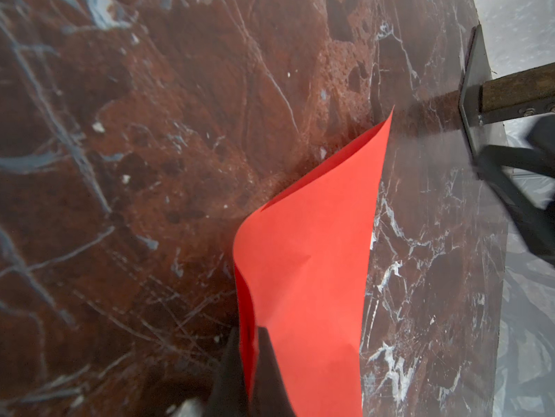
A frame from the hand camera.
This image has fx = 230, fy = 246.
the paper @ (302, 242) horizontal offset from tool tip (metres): right 0.026
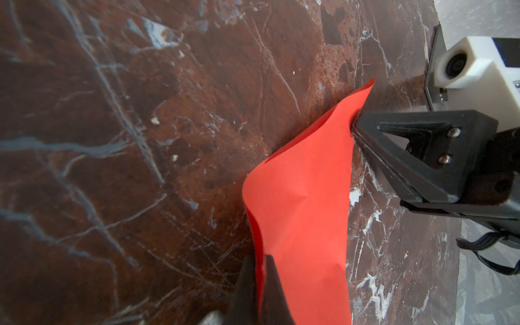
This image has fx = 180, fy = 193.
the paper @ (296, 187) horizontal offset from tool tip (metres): right 0.023
